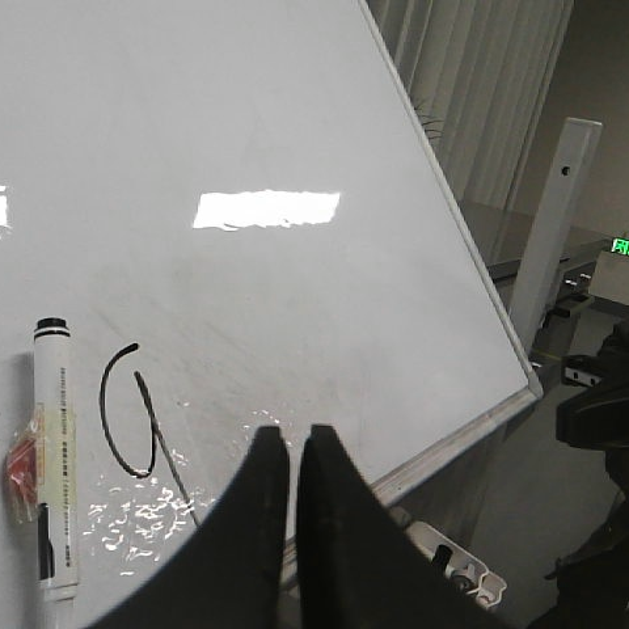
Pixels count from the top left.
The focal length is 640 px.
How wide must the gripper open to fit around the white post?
~1.6 in.
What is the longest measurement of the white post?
~10.1 in.
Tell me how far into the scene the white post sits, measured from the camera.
~28.8 in.
